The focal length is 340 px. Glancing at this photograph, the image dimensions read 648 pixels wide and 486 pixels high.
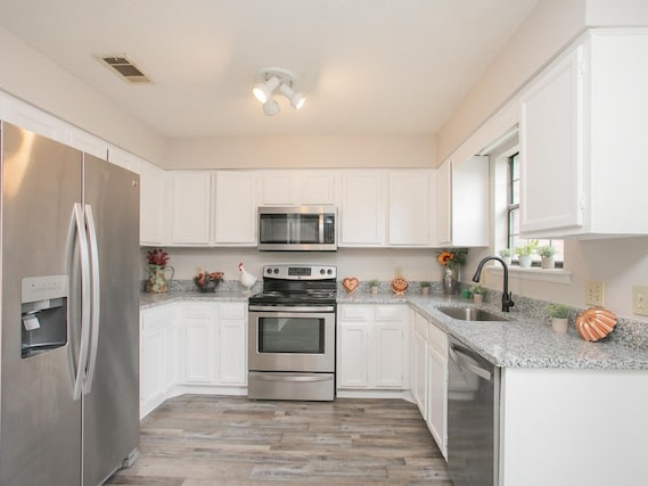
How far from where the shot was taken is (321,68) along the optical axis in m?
2.21

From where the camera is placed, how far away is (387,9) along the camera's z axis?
66.0 inches

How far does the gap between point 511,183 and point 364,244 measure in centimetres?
137

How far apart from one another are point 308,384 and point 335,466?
2.98 ft

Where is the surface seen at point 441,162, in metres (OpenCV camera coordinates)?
(1.13, -0.78, 3.23)

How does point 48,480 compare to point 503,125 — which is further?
point 503,125

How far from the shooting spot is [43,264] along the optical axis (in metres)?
1.36

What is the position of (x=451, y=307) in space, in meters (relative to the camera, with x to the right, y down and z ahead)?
(0.97, 0.49, 2.56)

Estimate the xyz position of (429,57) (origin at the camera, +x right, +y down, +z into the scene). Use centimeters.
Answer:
(65, -114, 206)

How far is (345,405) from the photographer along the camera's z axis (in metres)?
2.84

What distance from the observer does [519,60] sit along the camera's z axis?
1728 millimetres

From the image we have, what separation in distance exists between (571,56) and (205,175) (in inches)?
121

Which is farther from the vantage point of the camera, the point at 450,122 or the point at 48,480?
the point at 450,122

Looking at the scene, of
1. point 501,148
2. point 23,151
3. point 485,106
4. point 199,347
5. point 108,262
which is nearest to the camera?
point 23,151

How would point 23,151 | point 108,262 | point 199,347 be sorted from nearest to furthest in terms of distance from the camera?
1. point 23,151
2. point 108,262
3. point 199,347

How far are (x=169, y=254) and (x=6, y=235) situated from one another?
255 centimetres

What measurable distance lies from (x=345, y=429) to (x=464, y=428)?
1.11 metres

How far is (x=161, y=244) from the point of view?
3.34 metres

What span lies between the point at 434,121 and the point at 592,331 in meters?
2.21

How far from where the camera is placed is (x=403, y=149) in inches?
134

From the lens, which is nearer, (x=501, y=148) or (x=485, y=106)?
(x=485, y=106)

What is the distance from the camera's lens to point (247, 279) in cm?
345

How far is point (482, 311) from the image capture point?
2.37m
